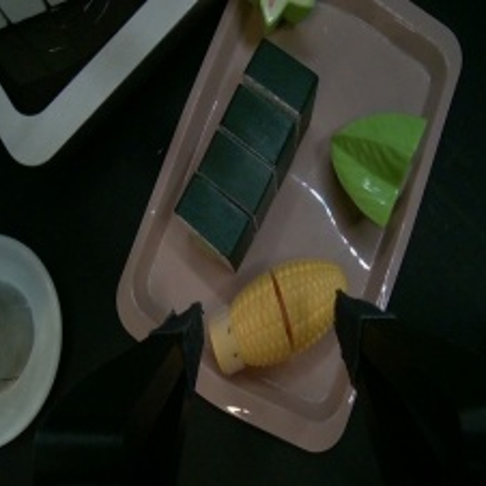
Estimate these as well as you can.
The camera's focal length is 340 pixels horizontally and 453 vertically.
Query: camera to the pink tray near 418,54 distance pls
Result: about 21.8cm
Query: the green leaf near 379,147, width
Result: about 4.3cm
